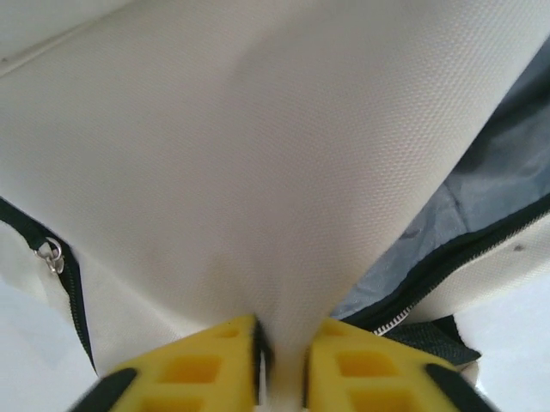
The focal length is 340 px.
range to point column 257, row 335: 87 mm
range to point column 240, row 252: 96 mm
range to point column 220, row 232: 100 mm
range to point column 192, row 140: 104 mm
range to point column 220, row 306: 99 mm
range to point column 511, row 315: 178 mm
